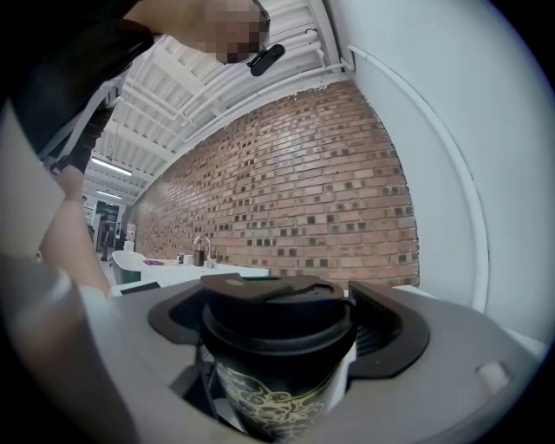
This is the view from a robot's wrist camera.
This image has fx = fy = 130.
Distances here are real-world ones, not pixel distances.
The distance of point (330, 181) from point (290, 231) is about 38 centimetres.
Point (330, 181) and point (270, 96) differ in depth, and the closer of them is point (330, 181).
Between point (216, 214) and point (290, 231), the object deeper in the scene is point (216, 214).
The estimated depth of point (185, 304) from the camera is 6 centimetres.
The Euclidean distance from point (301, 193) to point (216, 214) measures 76 centimetres.
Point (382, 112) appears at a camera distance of 58 centimetres.
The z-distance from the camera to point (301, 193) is 79 centimetres.
